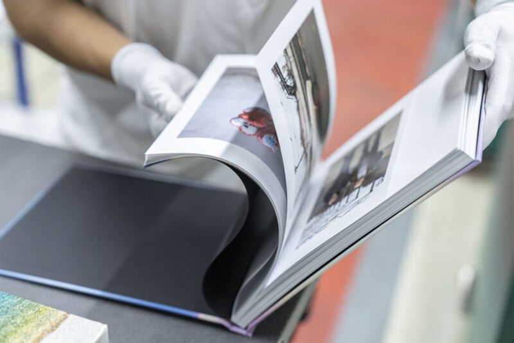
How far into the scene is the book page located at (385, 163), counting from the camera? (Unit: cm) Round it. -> 92 centimetres.
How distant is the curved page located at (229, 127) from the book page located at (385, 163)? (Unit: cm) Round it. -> 17 centimetres.
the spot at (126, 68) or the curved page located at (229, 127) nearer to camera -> The curved page located at (229, 127).
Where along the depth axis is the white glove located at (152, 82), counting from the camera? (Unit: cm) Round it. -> 104 centimetres.
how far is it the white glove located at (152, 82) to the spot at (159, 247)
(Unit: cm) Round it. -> 19 centimetres.
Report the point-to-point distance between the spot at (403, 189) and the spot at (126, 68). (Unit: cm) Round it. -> 44 centimetres.
